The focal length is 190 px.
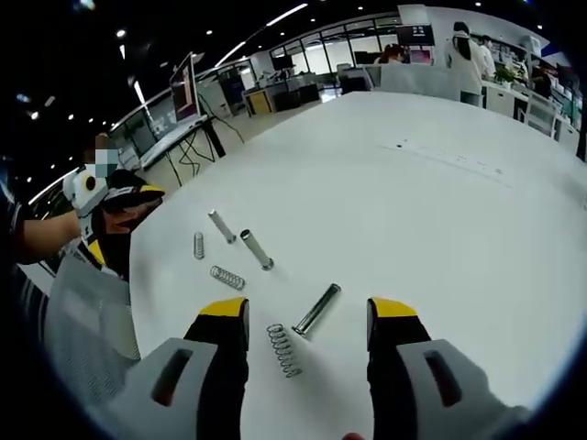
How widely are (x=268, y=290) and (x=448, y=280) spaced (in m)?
0.19

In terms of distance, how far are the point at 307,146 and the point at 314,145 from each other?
1.7 centimetres

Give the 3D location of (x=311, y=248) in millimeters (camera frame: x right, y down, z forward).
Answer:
(12, 37, 227)

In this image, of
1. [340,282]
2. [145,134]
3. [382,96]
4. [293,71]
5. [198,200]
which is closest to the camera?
[340,282]

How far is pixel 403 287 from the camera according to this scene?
0.521ft

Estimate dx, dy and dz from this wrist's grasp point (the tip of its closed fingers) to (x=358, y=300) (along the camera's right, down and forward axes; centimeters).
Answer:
(5.0, 1.6, 4.0)

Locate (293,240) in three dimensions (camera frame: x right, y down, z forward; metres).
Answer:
(-0.009, 0.029, 0.243)

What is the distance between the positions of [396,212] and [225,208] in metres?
0.29

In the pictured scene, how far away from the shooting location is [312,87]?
4.21m

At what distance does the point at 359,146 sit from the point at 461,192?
0.24m

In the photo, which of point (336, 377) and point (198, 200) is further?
point (198, 200)

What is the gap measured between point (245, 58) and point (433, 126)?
21.469 ft

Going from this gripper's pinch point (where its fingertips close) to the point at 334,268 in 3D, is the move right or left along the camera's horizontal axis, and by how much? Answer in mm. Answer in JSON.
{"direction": "right", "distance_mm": 31}

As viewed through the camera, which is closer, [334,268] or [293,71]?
[334,268]

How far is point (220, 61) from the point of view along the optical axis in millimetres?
4227

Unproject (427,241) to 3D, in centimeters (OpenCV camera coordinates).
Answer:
(14.3, 2.7, 18.4)

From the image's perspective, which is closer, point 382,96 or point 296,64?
point 382,96

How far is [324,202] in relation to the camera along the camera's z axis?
0.28m

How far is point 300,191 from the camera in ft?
1.04

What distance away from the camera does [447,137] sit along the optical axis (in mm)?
338

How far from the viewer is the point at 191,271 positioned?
0.25 m

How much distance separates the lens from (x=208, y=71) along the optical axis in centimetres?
423.9

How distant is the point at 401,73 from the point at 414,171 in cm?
90.4

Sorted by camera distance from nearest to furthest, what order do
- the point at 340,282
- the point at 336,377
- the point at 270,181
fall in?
the point at 336,377
the point at 340,282
the point at 270,181

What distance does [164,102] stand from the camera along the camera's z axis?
3563mm

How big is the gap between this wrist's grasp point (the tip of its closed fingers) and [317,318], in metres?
0.05

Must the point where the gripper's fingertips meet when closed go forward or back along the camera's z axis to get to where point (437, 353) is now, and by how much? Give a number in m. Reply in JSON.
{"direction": "back", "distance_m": 0.081}
